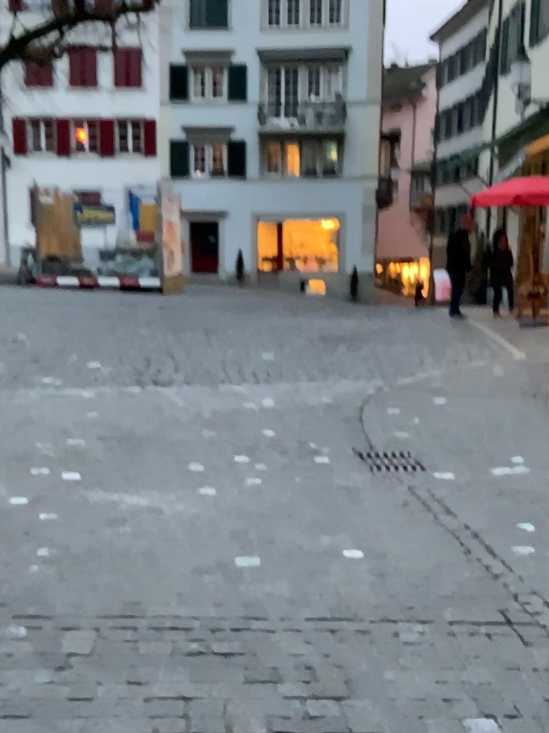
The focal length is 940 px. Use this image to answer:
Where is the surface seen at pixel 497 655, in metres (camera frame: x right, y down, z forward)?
(0.74, 0.96, 3.11)

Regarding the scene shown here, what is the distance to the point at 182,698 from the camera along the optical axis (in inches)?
106

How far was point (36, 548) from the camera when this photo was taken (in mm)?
4023

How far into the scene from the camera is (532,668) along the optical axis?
301cm

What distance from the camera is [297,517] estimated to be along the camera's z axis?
14.8ft

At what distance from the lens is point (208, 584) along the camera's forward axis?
372cm

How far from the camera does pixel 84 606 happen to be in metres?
3.42

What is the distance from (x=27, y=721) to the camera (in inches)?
98.9

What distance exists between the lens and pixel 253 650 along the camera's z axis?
3074 mm

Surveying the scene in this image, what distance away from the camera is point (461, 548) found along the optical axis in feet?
13.9
